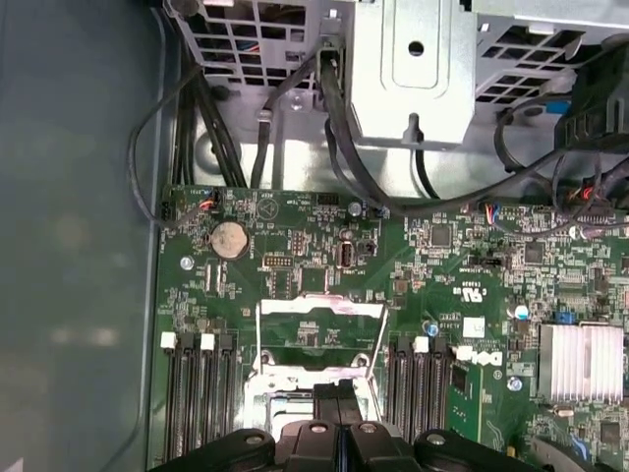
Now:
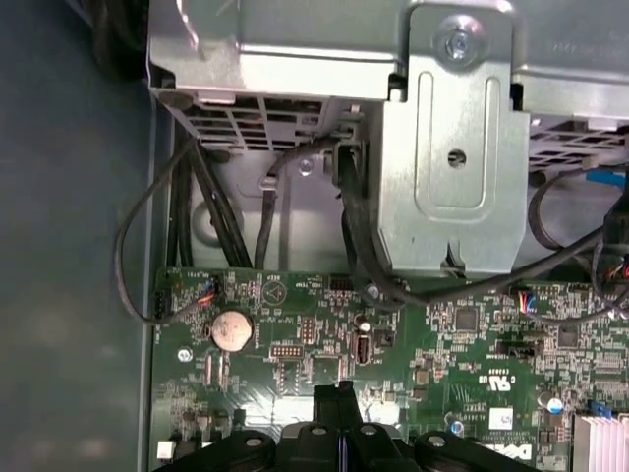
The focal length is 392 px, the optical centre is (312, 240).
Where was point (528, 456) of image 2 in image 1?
[499, 363]
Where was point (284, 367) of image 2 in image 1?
[276, 275]
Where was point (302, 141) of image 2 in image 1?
[292, 68]
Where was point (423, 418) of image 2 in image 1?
[403, 325]
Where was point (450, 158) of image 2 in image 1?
[410, 48]
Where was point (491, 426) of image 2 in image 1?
[465, 334]
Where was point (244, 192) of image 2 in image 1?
[242, 126]
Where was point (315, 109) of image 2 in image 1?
[301, 19]
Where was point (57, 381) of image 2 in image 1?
[81, 230]
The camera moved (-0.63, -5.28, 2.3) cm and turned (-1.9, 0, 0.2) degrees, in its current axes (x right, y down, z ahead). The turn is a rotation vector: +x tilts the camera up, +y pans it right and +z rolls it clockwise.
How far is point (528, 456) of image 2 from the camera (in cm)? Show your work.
Same point in image 1: (499, 363)
Lens distortion: small
Without the rotation = (499, 363) rotated by (1.9, 0, -0.2) degrees = (498, 348)
Shift in y = 348 - 456 = -108 px
Pixels from centre = 348 - 240 = 108 px
Depth = (focal length × move down - pixels from centre × move ahead) / shift = (392 × (-5.28) - 108 × 2.3) / (-108) = (-2069.76 - 248.4) / (-108) = -2318.16 / (-108) = 21.5 cm
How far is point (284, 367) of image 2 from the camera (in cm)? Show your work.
Same point in image 1: (276, 275)
Lens distortion: small
Without the rotation = (276, 275) rotated by (1.9, 0, -0.2) degrees = (276, 262)
Shift in y = 262 - 367 = -105 px
Pixels from centre = 262 - 240 = 22 px
Depth = (focal length × move down - pixels from centre × move ahead) / shift = (392 × (-5.28) - 22 × 2.3) / (-105) = (-2069.76 - 50.6) / (-105) = -2120.36 / (-105) = 20.2 cm
